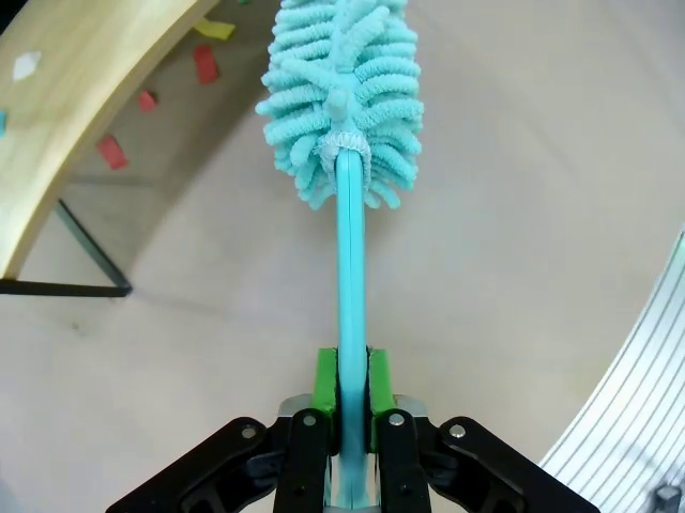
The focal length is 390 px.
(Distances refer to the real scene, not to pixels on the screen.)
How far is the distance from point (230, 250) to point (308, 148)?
200mm

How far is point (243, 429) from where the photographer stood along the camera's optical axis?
9.8 centimetres

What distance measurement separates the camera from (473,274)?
312 mm

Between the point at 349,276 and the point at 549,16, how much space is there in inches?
16.02

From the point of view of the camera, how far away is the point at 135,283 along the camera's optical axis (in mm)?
327

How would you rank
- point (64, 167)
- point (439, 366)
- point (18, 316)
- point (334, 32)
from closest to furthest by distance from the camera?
point (334, 32) < point (64, 167) < point (439, 366) < point (18, 316)

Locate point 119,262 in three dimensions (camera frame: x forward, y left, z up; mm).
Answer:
(330, 220, 1)

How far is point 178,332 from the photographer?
0.321 meters

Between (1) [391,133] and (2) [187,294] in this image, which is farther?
(2) [187,294]

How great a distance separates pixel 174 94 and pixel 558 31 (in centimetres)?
41.4

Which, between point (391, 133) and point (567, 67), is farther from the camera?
point (567, 67)

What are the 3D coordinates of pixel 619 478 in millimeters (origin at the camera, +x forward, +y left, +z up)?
(415, -408, -323)

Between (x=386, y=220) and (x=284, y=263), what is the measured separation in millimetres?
92

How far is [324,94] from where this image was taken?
5.57 inches

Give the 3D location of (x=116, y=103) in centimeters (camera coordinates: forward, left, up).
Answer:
(17.9, 13.0, 9.0)

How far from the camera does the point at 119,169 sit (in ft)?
1.114

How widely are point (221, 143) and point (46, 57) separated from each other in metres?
0.182

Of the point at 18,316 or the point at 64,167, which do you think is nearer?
the point at 64,167

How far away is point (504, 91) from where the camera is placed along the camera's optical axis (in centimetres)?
32.3

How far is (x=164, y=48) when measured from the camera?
0.180 metres

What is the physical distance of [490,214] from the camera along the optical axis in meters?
0.315

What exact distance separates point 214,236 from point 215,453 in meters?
0.262

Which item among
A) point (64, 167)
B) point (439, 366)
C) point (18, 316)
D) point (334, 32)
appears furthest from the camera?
point (18, 316)
